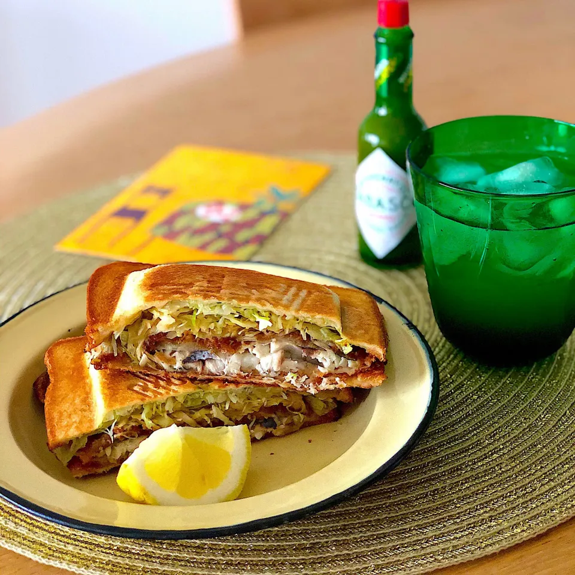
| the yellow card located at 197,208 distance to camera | 58.4 cm |
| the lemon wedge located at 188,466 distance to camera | 36.1 cm |
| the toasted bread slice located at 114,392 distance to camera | 39.2 cm |
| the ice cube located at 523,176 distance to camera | 42.2 cm |
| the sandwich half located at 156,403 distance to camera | 39.5 cm |
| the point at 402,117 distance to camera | 48.0 cm |
